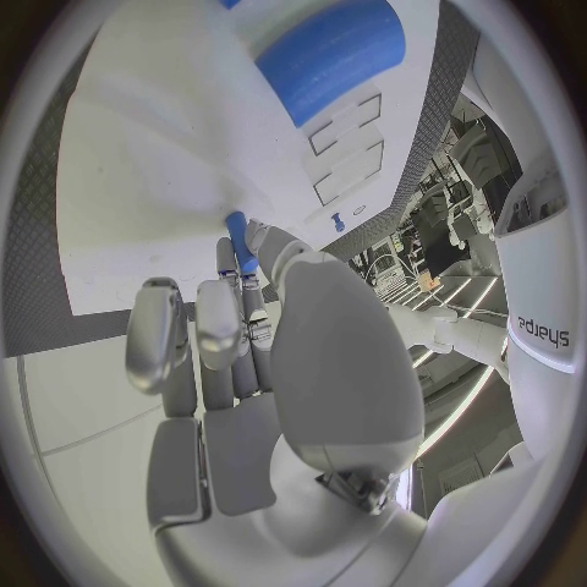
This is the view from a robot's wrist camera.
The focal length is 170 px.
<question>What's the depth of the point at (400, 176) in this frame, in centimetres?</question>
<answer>about 18.7 centimetres</answer>
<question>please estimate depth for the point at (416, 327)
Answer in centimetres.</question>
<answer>about 36.6 centimetres</answer>
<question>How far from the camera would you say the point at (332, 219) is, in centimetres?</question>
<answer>about 23.3 centimetres</answer>
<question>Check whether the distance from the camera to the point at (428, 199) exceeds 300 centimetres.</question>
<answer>no</answer>
